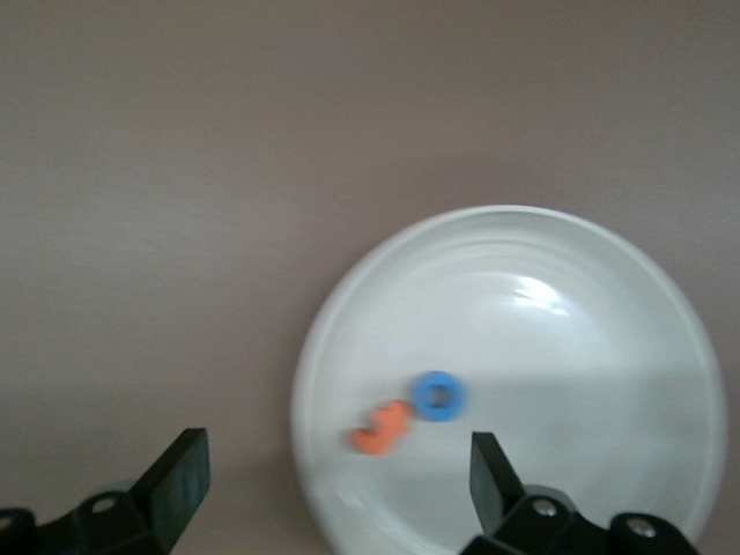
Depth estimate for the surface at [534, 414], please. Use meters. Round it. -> Roughly 0.23 m.
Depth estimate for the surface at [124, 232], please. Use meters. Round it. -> Roughly 0.24 m.
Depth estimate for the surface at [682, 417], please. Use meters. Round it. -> Roughly 0.22 m.
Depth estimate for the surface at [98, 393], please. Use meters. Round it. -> Roughly 0.23 m.
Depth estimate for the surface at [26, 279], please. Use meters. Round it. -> Roughly 0.24 m.
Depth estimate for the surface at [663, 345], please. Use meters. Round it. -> Roughly 0.22 m.
